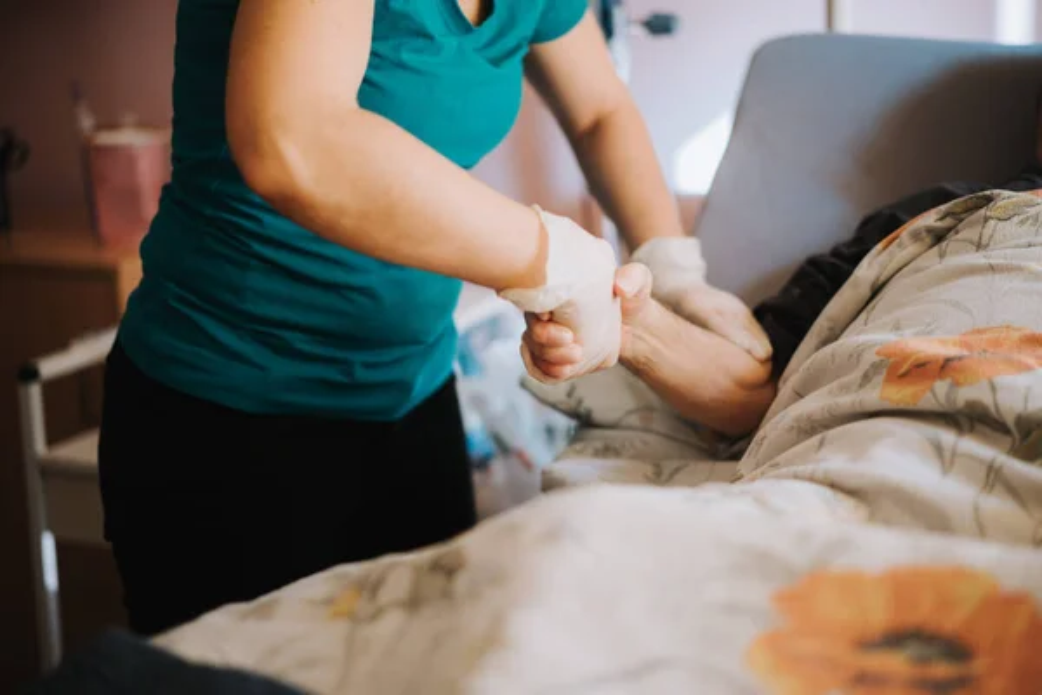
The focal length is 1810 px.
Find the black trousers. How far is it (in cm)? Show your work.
Location: (263, 494)
Opposite edges: (106, 504), (471, 480)
Apparent size = sqrt((471 - 106)^2 + (504 - 480)^2) = 366 px
True size: about 38.0 cm
Distance from the camera = focal length * true size / apparent size = 1810 * 38.0 / 366 = 187.9 cm
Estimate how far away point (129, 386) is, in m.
1.869
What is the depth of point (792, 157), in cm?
224.8
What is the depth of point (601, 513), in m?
1.331
